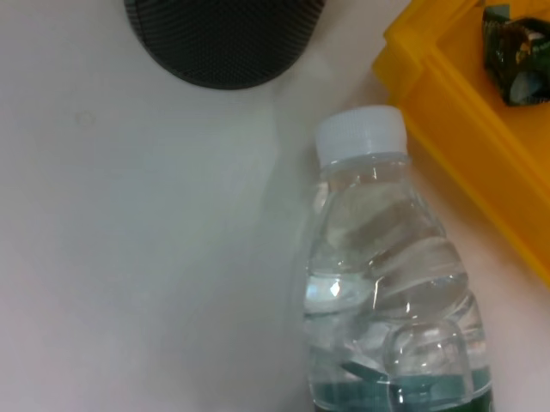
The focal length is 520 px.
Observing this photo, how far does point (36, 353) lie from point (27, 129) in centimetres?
8.4

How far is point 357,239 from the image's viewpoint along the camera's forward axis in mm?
178

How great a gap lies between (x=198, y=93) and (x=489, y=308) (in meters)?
0.150

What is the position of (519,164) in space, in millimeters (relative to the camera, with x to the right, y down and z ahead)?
(75, -14, 166)

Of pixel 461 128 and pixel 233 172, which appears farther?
pixel 233 172

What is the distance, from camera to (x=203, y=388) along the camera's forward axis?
19.7 centimetres

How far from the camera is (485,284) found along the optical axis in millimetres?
219

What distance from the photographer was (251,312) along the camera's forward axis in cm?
20.4

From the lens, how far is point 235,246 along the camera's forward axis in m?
0.206

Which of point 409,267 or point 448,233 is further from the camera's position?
point 448,233

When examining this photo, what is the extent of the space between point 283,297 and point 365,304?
4.5cm

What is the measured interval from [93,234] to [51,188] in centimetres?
2.4

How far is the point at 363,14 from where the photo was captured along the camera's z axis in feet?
0.750

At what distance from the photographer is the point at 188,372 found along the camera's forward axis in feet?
0.647

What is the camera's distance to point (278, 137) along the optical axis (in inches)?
8.48

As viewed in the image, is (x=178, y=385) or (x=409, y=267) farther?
(x=178, y=385)

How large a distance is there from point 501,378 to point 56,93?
212 millimetres

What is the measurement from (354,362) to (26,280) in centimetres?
12.3

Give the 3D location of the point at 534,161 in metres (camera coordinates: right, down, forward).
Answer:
(0.080, -0.014, 0.166)

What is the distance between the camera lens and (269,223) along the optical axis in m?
0.210

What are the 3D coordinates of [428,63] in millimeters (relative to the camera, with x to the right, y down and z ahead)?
(46, -45, 164)
